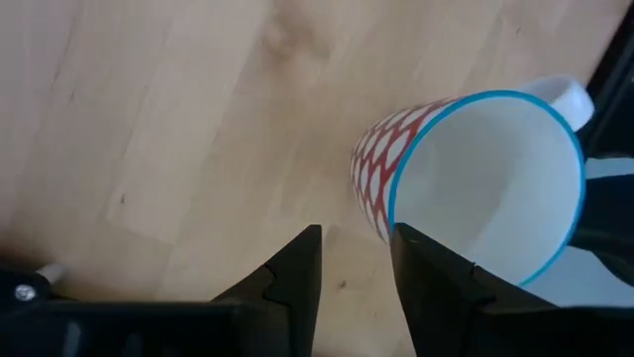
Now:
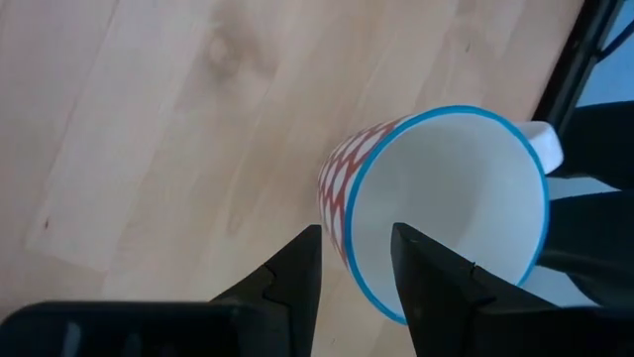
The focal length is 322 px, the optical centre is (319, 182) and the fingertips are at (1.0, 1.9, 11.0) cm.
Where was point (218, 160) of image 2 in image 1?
[274, 140]
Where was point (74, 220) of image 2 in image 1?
[145, 196]
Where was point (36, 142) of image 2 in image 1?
[111, 127]
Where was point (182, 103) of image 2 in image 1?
[241, 88]
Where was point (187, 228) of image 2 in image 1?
[245, 205]
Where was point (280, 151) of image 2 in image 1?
[333, 131]
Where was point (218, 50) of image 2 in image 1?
[275, 36]
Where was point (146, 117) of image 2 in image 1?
[208, 101]
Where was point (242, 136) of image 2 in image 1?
[296, 117]
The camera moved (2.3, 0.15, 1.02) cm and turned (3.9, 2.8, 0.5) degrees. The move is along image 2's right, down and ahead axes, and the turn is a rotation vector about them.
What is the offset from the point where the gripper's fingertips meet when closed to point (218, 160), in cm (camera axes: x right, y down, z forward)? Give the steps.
In image 1: (274, 140)
Lens distortion: small
Without the rotation = (274, 140) rotated by (-3.9, -2.8, -0.5) degrees = (258, 162)
Parallax in x = 258 - 218 = 40 px
Pixels from centre = 258 - 319 = -61 px
Depth = (focal length × move right - pixels from centre × move ahead) / parallax = (322 × 2.3 - (-61) × 1.02) / 40 = (740.6 - (-62.22)) / 40 = 802.82 / 40 = 20.1 cm
Right of the camera = (x - centre x) × depth / focal length = (218 - 319) × 20.1 / 322 = -6.3 cm
Down from the camera = (y - centre y) × depth / focal length = (160 - 182) × 20.1 / 322 = -1.4 cm
From the fingertips = (right, down, depth) - fingertips = (-6.3, -1.4, 20.1) - (1.0, 1.9, 11.0) = (-7.3, -3.3, 9.1) cm
Is that point where the fingertips would close? no
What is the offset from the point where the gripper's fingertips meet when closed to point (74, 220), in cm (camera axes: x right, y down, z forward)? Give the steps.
In image 1: (145, 196)
Lens distortion: small
Without the rotation = (145, 196) rotated by (-3.9, -2.8, -0.5) degrees = (123, 220)
Parallax in x = 123 - 74 = 49 px
Pixels from centre = 123 - 319 = -196 px
Depth = (focal length × move right - pixels from centre × move ahead) / parallax = (322 × 2.3 - (-196) × 1.02) / 49 = (740.6 - (-199.92)) / 49 = 940.52 / 49 = 19.2 cm
Right of the camera ≈ -14.8 cm
Down from the camera ≈ 2.3 cm
From the fingertips = (right, down, depth) - fingertips = (-14.8, 2.3, 19.2) - (1.0, 1.9, 11.0) = (-15.8, 0.4, 8.2) cm
Is that point where the fingertips would close? no
